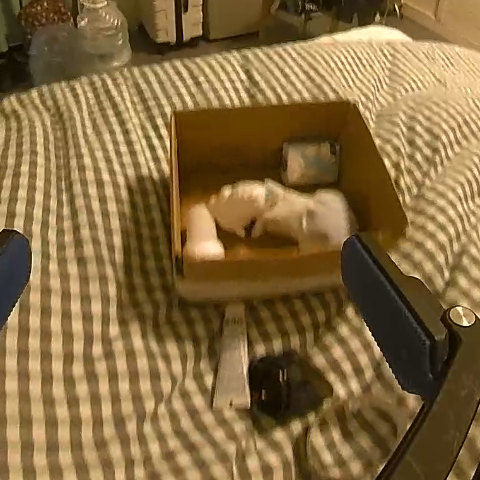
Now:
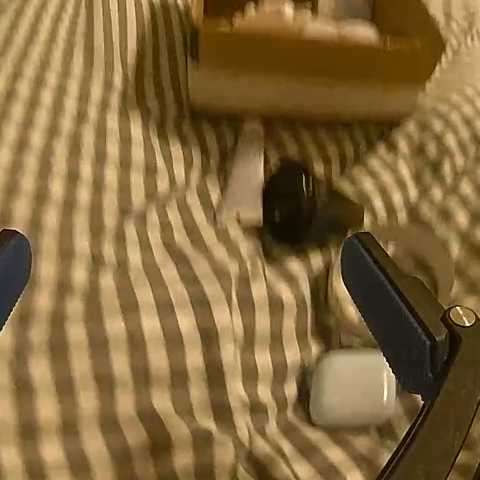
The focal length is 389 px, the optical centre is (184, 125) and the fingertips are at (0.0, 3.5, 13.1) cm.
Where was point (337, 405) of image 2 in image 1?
out of view
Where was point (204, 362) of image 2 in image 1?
out of view
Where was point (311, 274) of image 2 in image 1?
[292, 438]
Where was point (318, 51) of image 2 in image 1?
[289, 261]
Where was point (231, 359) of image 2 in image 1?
out of view
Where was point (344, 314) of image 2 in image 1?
[321, 459]
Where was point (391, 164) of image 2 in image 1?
[358, 327]
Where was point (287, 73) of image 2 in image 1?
[263, 276]
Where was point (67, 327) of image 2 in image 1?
out of view
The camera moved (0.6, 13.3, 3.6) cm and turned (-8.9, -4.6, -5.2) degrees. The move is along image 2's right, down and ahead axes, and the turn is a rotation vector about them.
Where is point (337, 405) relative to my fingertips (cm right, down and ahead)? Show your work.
In image 1: out of view, so can't triangulate
Depth ~ 15.5 cm
Right of the camera ~ 8.1 cm
Down from the camera ~ 14.8 cm
Offset = (right, down, depth) - fingertips = (8.1, 14.8, 15.5) - (0.0, 3.5, 13.1) = (8.1, 11.3, 2.4) cm
Is that point where the fingertips would close? no
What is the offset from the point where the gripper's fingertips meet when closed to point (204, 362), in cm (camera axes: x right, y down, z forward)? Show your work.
In image 1: out of view, so can't triangulate
Depth ~ 16.6 cm
Right of the camera ~ 1.0 cm
Down from the camera ~ 11.7 cm
Offset = (right, down, depth) - fingertips = (1.0, 11.7, 16.6) - (0.0, 3.5, 13.1) = (1.0, 8.2, 3.5) cm
Is that point where the fingertips would close? no
